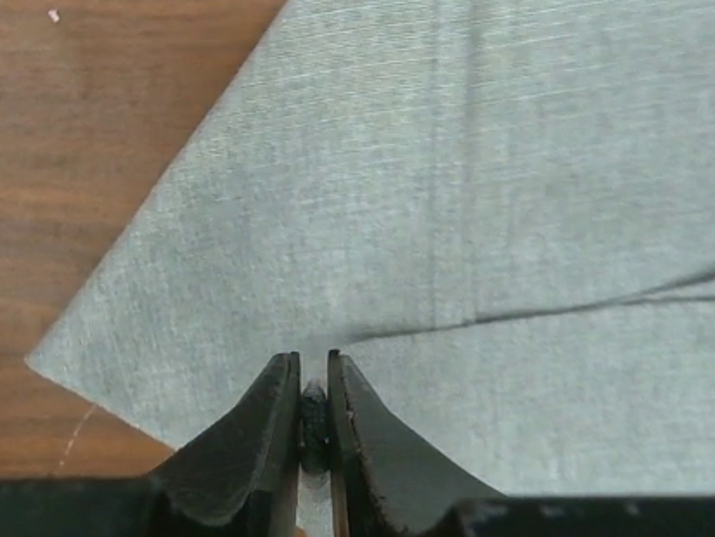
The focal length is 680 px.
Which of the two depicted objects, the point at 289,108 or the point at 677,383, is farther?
the point at 677,383

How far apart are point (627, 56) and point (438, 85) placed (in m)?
0.07

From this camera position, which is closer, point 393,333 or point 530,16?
point 530,16

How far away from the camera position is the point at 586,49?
223 mm

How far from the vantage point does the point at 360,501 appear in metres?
0.08

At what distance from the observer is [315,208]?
22.6 cm

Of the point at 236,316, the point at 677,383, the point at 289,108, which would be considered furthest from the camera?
the point at 677,383

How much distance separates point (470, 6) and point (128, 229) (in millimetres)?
125

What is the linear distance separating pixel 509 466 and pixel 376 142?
5.25 inches

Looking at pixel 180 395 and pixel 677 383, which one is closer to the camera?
pixel 180 395

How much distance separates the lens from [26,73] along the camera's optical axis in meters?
0.21

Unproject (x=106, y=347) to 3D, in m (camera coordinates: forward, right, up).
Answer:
(0.225, -0.085, -0.027)

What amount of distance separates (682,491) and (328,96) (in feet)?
0.65

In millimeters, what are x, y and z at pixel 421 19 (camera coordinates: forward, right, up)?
(204, 19, 73)

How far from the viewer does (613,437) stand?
0.26 m

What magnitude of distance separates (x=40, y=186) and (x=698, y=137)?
0.723 feet

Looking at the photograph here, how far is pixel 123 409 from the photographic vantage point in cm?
23.4

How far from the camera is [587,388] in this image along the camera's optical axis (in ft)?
0.84

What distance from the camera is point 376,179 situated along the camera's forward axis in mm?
224

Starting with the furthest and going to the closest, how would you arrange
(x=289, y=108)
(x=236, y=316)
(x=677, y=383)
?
(x=677, y=383) → (x=236, y=316) → (x=289, y=108)

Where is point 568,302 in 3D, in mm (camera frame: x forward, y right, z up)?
(247, 75, -12)

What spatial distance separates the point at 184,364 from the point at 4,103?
104mm

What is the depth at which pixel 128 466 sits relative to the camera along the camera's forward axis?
25.2 centimetres
